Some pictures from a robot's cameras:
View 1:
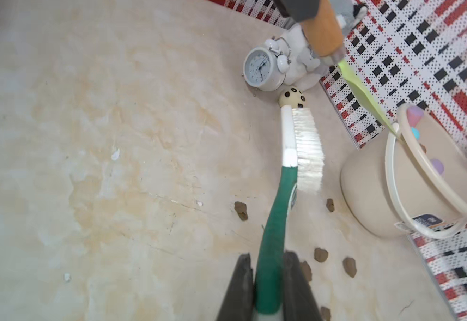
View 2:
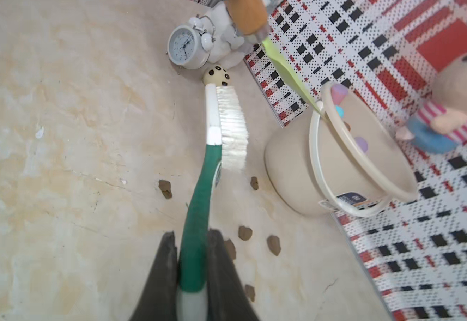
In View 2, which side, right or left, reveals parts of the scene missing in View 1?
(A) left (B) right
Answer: B
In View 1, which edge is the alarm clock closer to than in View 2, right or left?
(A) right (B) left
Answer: A
